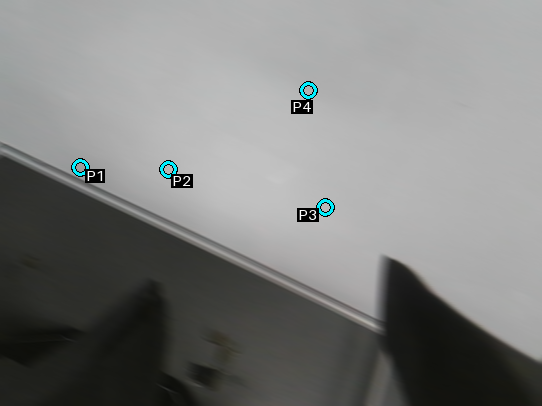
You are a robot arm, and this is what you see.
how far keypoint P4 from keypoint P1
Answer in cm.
27.0 cm.

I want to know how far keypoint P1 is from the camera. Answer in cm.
44.8 cm.

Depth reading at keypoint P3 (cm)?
38.4 cm.

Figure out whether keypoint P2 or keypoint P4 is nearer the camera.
Keypoint P4.

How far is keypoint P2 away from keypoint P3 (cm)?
16.2 cm.

